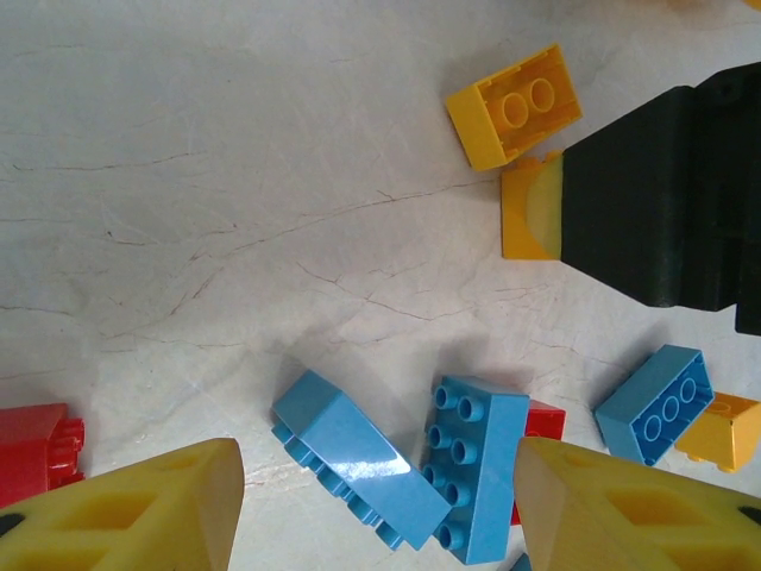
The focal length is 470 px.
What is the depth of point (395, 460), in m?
0.152
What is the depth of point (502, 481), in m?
0.173
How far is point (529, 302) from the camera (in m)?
0.216
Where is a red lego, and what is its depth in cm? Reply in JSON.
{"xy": [41, 440], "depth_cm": 10.9}
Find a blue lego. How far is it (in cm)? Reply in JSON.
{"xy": [326, 433], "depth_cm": 14.1}
